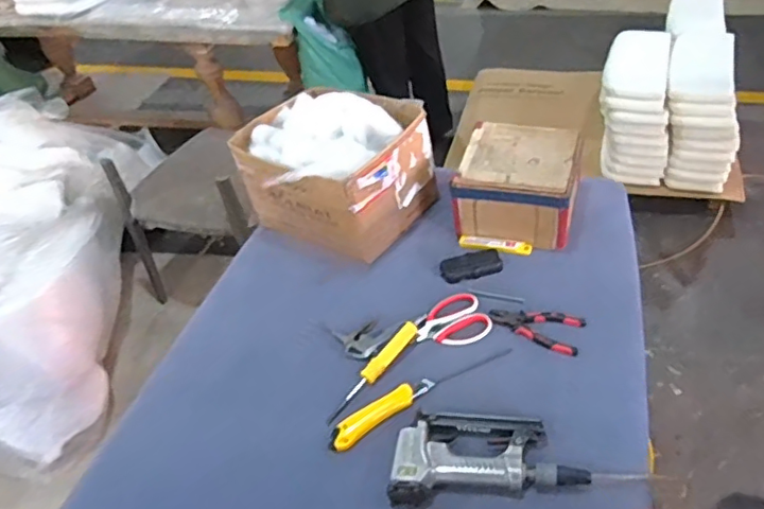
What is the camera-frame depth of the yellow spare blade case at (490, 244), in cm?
111.1
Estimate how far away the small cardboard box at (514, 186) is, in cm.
115.5
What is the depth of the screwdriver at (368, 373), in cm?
91.1
